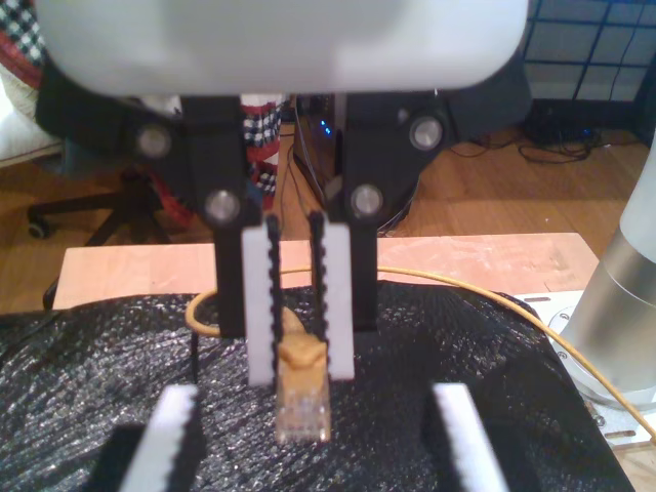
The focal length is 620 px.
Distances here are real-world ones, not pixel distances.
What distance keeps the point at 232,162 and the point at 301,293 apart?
17.35 inches

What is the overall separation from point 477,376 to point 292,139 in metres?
2.09

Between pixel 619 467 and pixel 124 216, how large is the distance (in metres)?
1.60

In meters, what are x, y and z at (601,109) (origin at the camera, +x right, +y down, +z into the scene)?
(1.260, -0.656, 2.924)

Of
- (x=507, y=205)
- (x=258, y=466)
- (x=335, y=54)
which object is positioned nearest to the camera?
(x=335, y=54)

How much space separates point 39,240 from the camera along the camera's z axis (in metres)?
1.97

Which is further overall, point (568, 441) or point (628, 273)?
point (628, 273)

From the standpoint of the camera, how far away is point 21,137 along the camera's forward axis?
1.31m

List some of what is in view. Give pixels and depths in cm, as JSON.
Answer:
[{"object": "silver arm column", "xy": [625, 309], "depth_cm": 54.4}]

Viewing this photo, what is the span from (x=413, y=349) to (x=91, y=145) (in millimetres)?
428

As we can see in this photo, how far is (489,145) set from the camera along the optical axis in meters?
2.79

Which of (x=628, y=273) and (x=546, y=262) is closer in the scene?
(x=628, y=273)

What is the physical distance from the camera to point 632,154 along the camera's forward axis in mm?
2849

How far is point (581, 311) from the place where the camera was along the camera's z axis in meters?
0.60

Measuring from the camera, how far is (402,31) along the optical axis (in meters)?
0.09

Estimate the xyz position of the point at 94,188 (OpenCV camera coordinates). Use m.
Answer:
(-0.816, -0.218, 2.190)

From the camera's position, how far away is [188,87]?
9.7cm

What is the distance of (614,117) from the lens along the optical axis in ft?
9.73
